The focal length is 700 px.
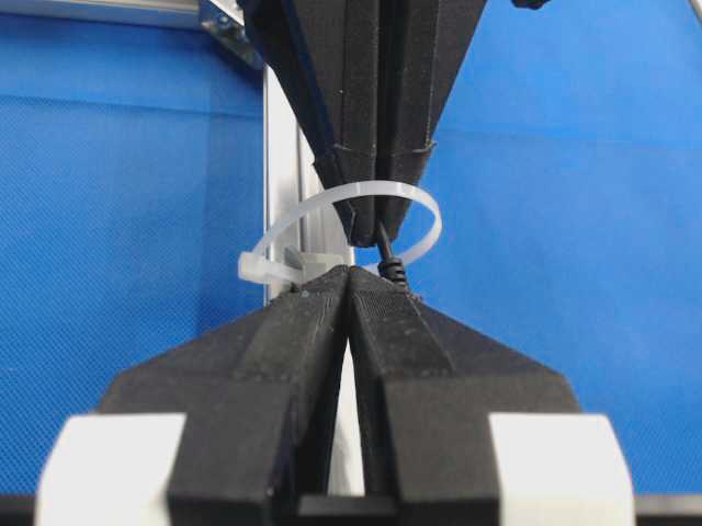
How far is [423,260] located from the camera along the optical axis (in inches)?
10.76

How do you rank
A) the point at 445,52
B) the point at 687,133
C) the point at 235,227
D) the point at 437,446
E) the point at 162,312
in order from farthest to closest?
the point at 687,133 → the point at 235,227 → the point at 162,312 → the point at 445,52 → the point at 437,446

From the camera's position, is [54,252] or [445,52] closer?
[445,52]

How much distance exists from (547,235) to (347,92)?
15.5cm

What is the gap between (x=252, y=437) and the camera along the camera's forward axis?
6.7 centimetres

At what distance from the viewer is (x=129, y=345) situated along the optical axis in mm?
230

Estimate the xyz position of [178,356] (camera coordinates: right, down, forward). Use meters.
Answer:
(-0.019, 0.012, 0.083)

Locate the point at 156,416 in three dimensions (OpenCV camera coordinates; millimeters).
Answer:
(-18, 16, 69)

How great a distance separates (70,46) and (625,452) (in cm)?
27.7

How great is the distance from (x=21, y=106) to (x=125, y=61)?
5.0 cm

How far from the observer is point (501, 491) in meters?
0.06

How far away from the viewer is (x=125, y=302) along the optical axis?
0.782 ft

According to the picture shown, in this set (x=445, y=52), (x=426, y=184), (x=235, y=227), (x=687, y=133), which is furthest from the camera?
(x=687, y=133)

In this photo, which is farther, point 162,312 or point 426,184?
point 426,184

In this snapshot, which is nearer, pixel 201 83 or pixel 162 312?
pixel 162 312

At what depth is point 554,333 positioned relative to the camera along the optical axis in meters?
0.26

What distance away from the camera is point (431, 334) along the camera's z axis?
95 mm

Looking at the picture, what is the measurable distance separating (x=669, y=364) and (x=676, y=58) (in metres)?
0.20

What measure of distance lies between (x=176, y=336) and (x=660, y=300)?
0.632 ft

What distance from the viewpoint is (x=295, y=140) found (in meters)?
0.26

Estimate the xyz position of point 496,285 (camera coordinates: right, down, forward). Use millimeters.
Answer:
(62, 11, 273)

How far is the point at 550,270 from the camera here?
28.3 cm

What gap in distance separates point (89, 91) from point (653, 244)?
249mm
